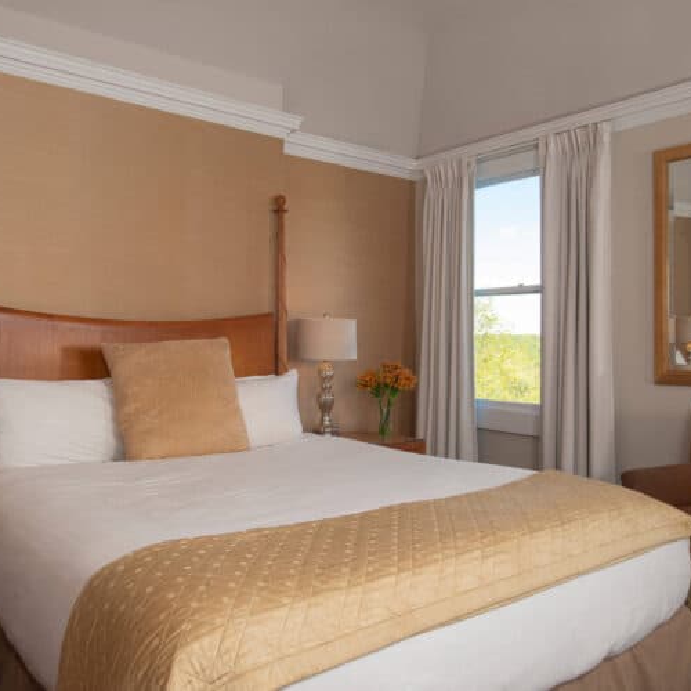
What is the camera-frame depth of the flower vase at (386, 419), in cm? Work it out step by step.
Opposite edges: (385, 397), (385, 440)
Physical size across the view ≈ 27.4 cm
Apparent size = 440 - 397 = 43 px
Focal length ≈ 680 px
Depth = focal length · physical size / apparent size = 680 · 27.4 / 43 = 433.3 cm
